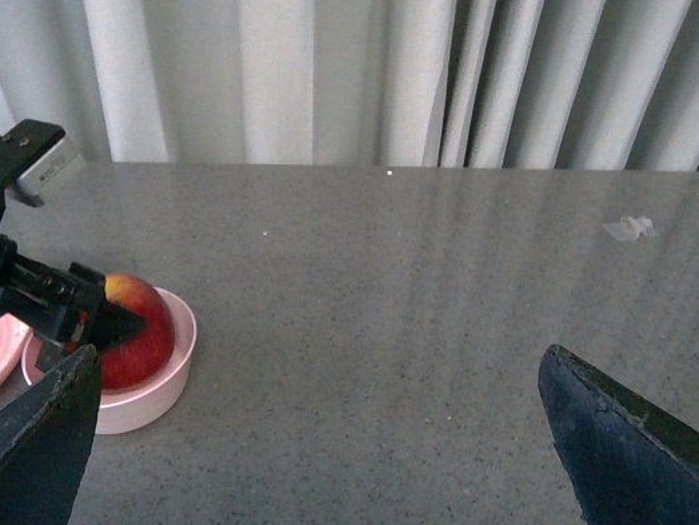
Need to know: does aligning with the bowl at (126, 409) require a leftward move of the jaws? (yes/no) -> yes
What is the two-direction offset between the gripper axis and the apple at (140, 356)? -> 0.10 meters left; 0.17 meters down
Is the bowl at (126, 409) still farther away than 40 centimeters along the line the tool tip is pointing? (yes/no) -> no
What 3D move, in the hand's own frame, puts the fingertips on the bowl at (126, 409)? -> 0.10 meters left; 0.19 meters down; 0.16 meters forward
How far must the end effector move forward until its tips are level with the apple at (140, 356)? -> approximately 0.19 meters
